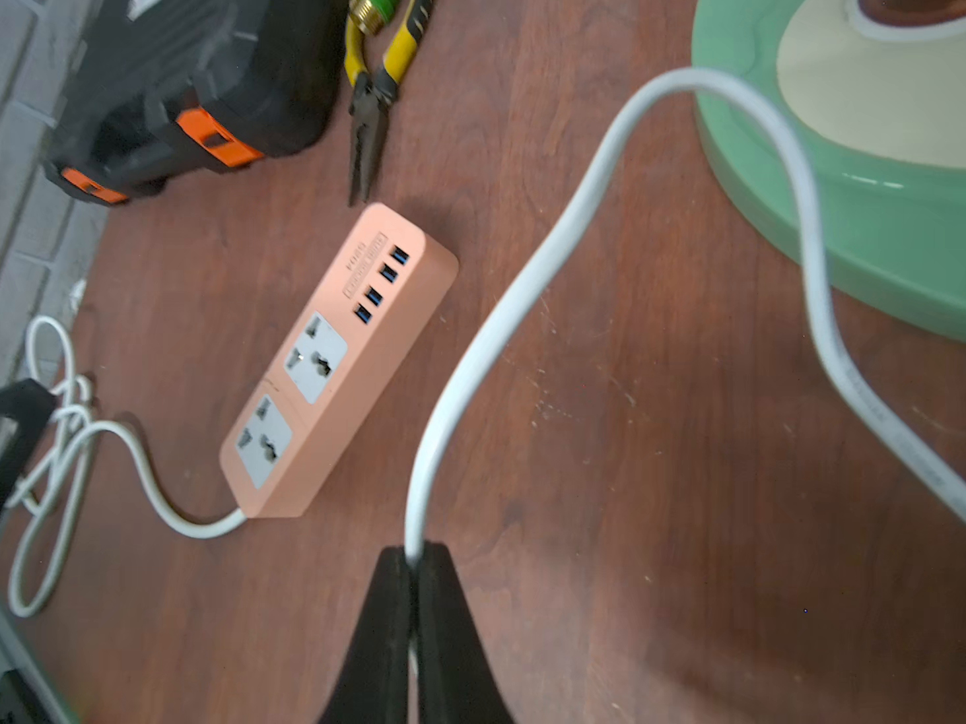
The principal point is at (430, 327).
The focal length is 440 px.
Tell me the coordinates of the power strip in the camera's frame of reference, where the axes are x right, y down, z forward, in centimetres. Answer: [-1.7, -1.5, 20.7]
